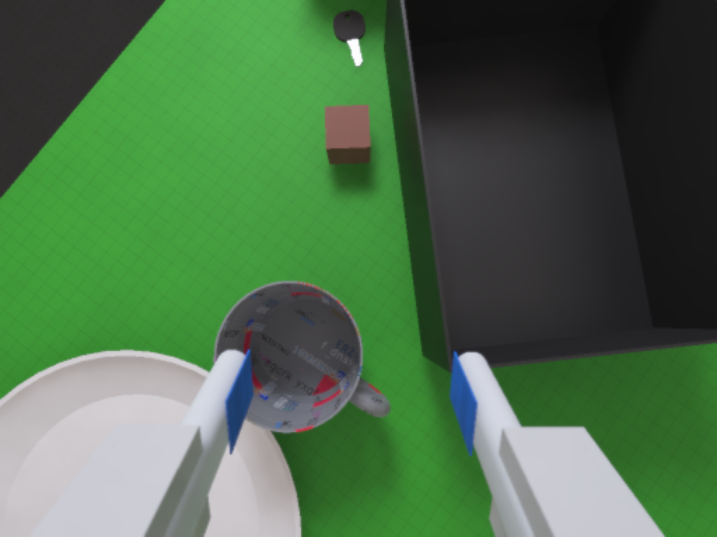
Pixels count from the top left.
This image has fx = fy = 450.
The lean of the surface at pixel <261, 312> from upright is 6 deg.
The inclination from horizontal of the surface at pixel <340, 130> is 0 deg.
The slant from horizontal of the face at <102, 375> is 33 deg.
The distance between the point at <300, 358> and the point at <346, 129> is 6.7 inches.
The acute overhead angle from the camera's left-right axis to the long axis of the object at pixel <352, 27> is 79 deg.
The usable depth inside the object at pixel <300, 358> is 3.2 inches.
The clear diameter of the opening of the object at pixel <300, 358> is 3.2 inches.
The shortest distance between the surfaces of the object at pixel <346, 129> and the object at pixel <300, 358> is 4.0 inches.
